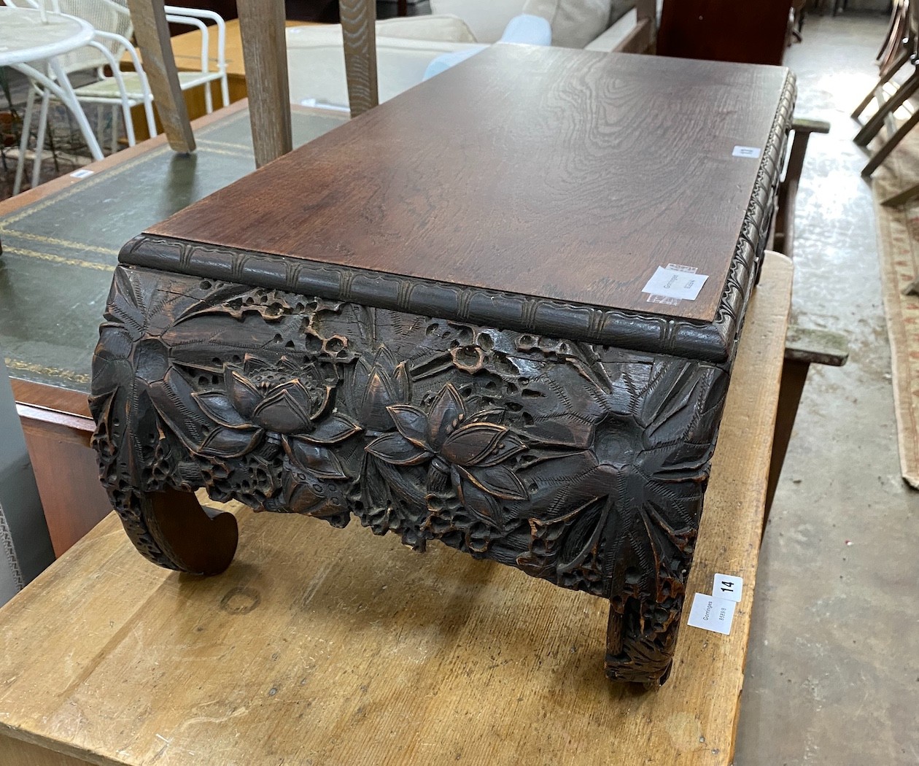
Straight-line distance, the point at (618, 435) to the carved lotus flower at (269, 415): 23.7 centimeters.
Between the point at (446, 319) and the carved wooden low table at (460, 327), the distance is 1.2 centimeters.
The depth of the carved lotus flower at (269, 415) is 87.9 centimeters.
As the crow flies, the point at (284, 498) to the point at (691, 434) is 28.8 centimeters.
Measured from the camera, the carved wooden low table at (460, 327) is 86.3 centimeters away.
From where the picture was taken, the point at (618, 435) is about 82.9 centimeters away.
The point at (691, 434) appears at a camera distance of 81.6 centimeters.
